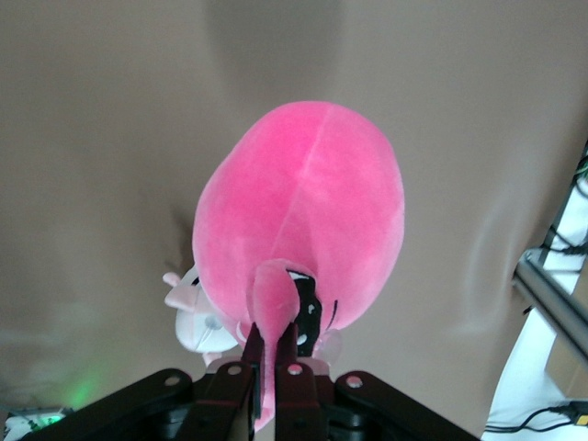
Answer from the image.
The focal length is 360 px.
Query: How far off is the surface at <108, 163> from whoever took this picture, in centimetres? Roughly is fine. Digits only.
Result: 55
Query: Taking depth into account, what's the distance between the surface at <20, 159> and the surface at <526, 124>, in centimetres? Roughly is fine. Digits only.
Result: 77
Query: Can you tell if the surface at <20, 159> is closer to the camera than the surface at <277, 265>? (yes/no)
Result: no
Query: what is distance of the surface at <318, 147> to the camera
In centimetres, please. Roughly is fine. Digits only.
Result: 21
